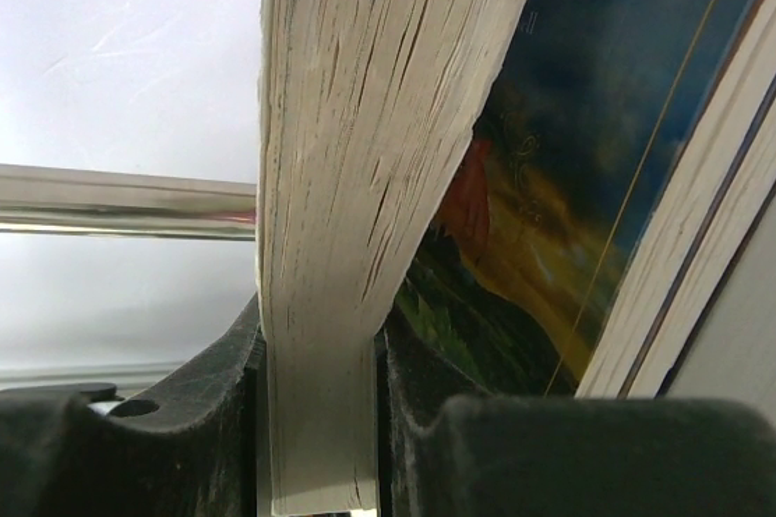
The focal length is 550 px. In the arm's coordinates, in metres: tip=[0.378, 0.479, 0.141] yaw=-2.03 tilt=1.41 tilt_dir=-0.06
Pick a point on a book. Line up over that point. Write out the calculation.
Book: at (624, 113)
Going straight down, the gripper lands at: (440, 304)
Error right in the image ≈ 0.076 m
Error up in the image ≈ 0.025 m
Image right, in the arm's axes = (cos(yaw), sin(yaw)) = (cos(-2.03), sin(-2.03)) = (-0.443, -0.896)
Image up, in the arm's axes = (-sin(yaw), cos(yaw)) = (0.896, -0.443)
Move = error right × image right + error up × image up = 0.076 × (-0.443, -0.896) + 0.025 × (0.896, -0.443) = (-0.011, -0.079) m
New position = tip + move = (0.378, 0.479) + (-0.011, -0.079) = (0.367, 0.400) m
Distance to move = √((-0.011)² + (-0.079)²) = 0.080 m
Lined up already (within 0.02 m)? 0.080 ≥ 0.02, so no
